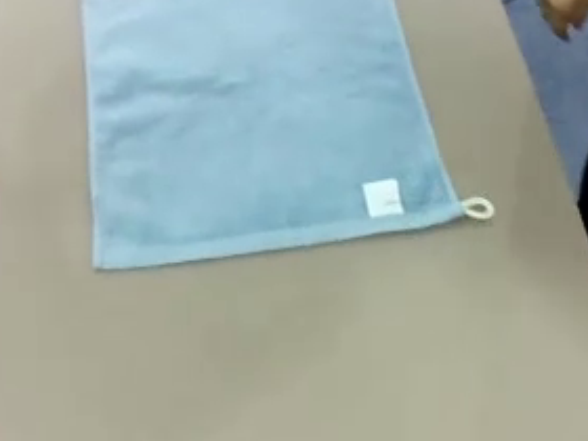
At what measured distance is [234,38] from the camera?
79.3 centimetres

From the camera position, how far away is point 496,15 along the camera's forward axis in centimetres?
81.6

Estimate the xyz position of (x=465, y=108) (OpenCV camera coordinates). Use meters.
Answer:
(0.172, -0.116, 0.757)

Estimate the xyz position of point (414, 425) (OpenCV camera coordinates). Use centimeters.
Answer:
(10.0, 17.1, 61.7)

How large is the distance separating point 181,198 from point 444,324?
0.876 feet

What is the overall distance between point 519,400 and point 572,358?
0.214 feet

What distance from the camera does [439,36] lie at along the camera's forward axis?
0.799 metres

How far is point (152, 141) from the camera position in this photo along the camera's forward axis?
0.738 metres

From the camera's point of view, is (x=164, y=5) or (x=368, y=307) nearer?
(x=368, y=307)

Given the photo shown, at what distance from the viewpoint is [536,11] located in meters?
1.983

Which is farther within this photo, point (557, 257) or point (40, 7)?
point (40, 7)

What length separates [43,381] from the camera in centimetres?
63.4

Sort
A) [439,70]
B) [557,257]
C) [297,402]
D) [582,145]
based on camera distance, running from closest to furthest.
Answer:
[297,402], [557,257], [439,70], [582,145]

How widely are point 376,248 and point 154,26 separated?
34.8 centimetres

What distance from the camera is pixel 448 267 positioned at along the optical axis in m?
0.680

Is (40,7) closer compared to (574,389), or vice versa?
(574,389)

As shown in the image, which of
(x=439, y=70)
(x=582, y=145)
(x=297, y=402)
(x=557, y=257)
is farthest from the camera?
(x=582, y=145)

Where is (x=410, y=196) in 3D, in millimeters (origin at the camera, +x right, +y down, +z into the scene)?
(109, -23, 710)

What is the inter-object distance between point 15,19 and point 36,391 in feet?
1.399

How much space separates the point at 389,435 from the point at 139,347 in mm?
227

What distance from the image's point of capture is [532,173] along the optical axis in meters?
0.726

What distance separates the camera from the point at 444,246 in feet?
2.262

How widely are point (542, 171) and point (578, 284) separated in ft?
0.403
